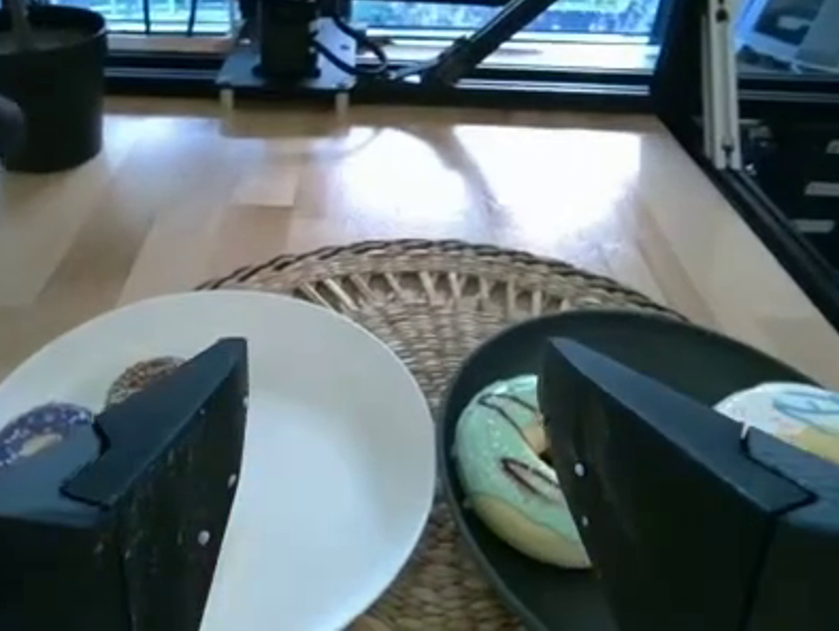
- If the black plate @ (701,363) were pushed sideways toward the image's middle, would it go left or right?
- Left
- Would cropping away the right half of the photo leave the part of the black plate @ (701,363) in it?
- No
